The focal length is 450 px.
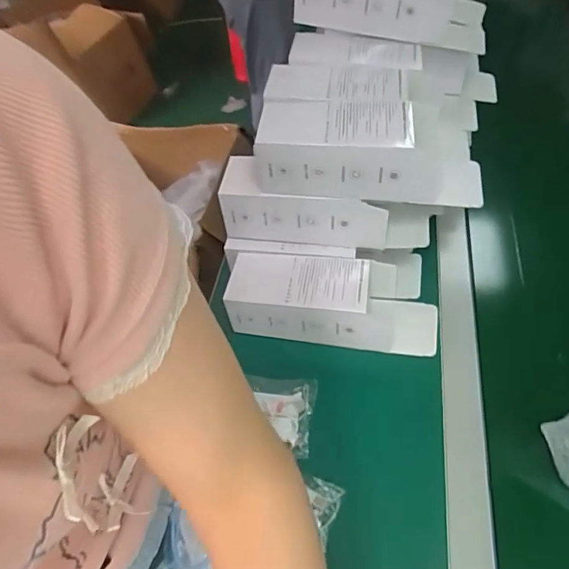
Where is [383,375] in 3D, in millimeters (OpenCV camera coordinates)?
(118, 103, 529)

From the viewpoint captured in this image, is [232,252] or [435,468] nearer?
[435,468]

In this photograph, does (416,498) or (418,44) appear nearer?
(416,498)

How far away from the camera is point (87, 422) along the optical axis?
21.0 cm

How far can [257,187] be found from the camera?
0.51 metres

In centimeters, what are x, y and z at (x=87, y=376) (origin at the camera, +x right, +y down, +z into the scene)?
(-7.2, 3.3, 18.3)

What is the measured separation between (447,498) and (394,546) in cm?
7.0

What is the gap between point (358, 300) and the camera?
1.653 feet

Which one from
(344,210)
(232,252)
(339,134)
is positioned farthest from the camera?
(232,252)

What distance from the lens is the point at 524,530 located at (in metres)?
0.60

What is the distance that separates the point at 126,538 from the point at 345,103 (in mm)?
433

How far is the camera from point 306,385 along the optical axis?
1.732 ft

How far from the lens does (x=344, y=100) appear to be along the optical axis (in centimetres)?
48.0

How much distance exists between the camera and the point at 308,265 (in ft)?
1.78

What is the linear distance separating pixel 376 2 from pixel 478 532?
0.59 metres

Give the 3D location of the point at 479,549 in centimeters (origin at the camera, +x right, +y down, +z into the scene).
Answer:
(18.7, 24.9, 43.3)

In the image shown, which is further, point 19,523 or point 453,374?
point 453,374

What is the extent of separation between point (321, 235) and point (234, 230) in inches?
4.20

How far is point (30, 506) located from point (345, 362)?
0.40 m

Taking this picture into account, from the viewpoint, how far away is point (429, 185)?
1.543 ft

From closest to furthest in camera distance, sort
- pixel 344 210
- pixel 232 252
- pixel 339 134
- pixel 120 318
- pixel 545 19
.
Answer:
pixel 120 318 → pixel 339 134 → pixel 344 210 → pixel 232 252 → pixel 545 19

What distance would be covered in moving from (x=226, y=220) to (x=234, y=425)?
0.33 metres

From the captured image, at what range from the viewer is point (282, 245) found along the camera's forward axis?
0.56 m
